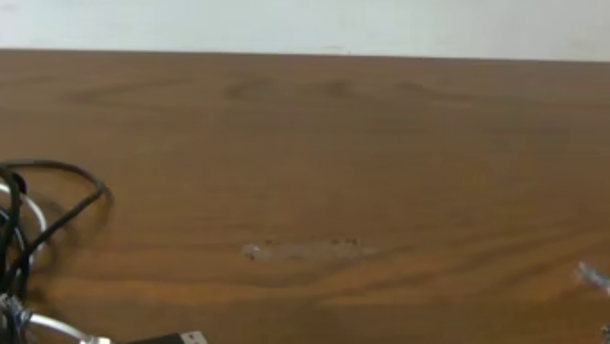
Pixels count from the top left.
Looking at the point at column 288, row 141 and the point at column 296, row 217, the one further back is the point at column 288, row 141.
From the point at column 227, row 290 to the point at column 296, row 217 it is 7.9 centimeters.
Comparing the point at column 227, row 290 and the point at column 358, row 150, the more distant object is the point at column 358, row 150.
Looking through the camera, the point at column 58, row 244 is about 35.6 centimeters away.
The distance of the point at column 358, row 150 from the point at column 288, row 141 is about 5.7 centimeters.
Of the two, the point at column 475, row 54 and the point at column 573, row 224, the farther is the point at column 475, row 54.
